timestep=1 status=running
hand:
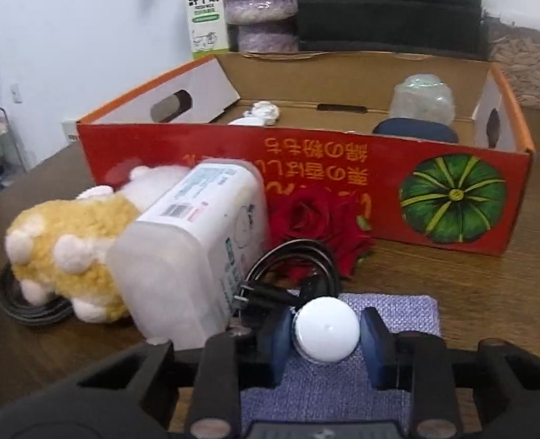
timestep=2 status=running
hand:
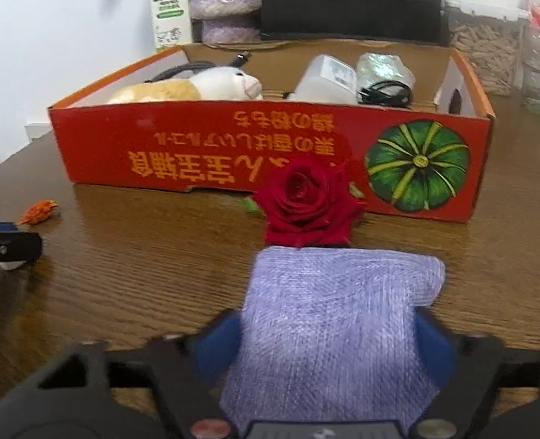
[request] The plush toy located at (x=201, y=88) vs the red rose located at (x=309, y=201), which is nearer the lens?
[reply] the red rose
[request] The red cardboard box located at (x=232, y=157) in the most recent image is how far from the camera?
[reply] 24.3 cm
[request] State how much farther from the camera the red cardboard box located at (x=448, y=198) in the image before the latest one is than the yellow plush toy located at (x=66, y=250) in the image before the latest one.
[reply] 3.2 cm
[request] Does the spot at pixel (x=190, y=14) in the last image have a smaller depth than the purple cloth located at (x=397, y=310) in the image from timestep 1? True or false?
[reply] false
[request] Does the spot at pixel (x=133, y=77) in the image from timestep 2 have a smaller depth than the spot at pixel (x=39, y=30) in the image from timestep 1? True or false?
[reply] true
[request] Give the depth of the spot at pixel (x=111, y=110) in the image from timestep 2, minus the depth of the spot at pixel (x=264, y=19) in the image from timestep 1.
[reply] -27.3 cm
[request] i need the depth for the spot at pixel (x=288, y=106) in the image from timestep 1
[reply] 44.8 cm
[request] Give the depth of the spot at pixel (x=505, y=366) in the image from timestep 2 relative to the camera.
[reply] 7.1 cm
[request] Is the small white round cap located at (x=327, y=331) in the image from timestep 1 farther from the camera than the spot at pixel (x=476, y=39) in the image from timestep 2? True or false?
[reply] false
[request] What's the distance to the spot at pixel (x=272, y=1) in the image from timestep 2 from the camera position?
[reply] 49.5 cm
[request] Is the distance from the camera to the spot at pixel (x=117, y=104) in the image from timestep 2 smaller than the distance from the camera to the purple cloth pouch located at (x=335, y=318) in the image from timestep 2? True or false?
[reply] false
